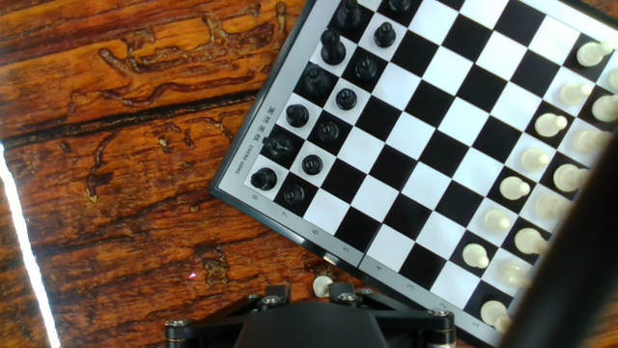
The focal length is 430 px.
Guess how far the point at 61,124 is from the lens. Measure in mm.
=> I'd say 314 mm.
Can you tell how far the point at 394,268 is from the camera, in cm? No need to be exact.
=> About 28 cm from the camera.
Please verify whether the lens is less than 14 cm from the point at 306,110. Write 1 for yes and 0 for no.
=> 0
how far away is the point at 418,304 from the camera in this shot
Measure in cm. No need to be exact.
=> 28 cm from the camera.
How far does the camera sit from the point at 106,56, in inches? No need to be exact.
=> 12 in, roughly.
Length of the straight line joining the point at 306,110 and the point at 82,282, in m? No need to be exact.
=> It's about 0.20 m.
